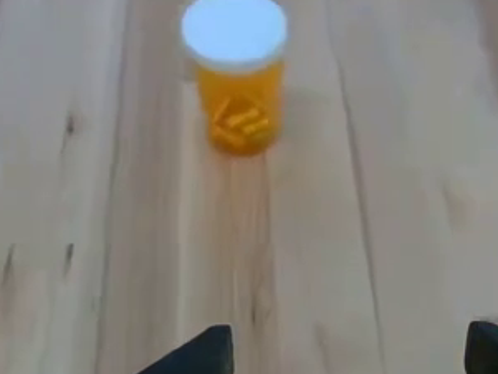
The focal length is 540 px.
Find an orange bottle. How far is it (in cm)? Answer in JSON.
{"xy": [234, 23], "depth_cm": 22.8}
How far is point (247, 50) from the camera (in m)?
0.222
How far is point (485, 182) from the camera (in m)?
0.278
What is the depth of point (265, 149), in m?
0.281
